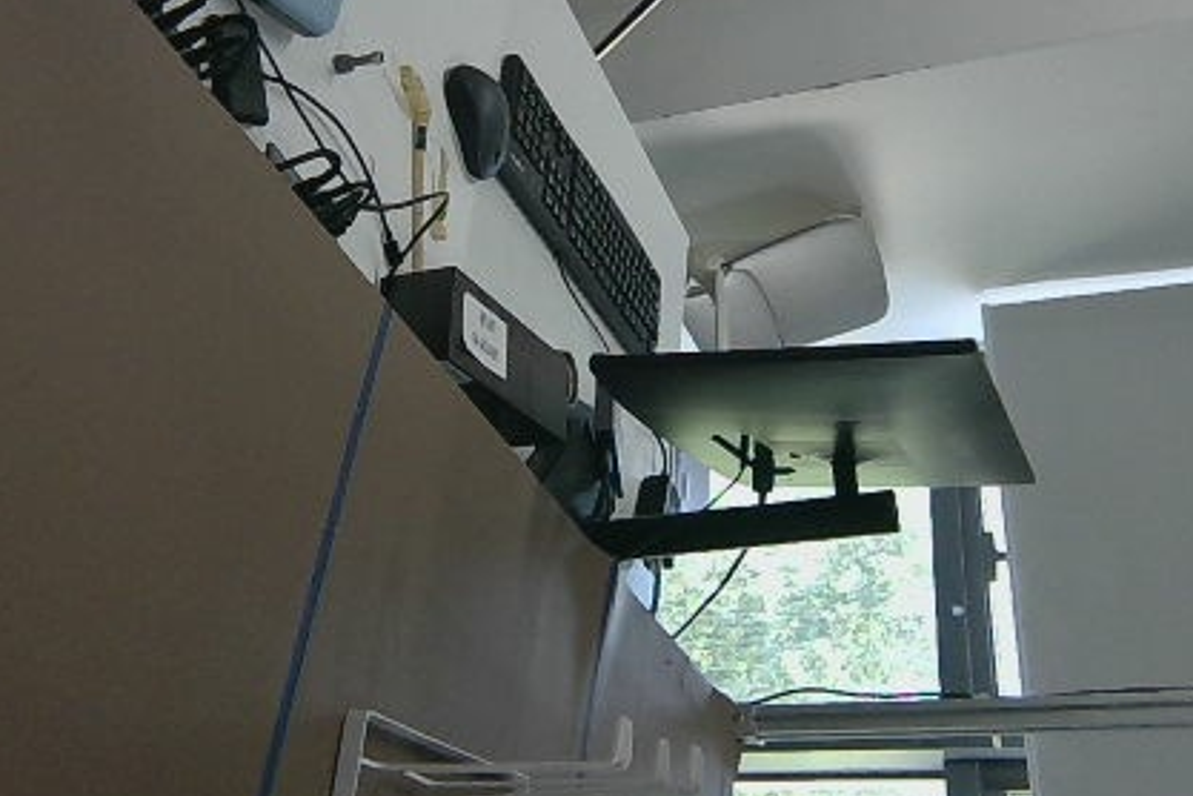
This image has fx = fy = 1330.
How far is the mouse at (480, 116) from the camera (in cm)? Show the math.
True span: about 10.2 cm
Edge pixels: (467, 68), (496, 172)
Span in the image = sqrt((496 - 467)^2 + (172 - 68)^2) = 108 px
Depth = focal length * true span / span in the image = 1330 * 10.2 / 108 = 125.6 cm
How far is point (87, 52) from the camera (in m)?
0.64
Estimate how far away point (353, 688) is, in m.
0.78
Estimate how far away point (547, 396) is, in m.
1.19
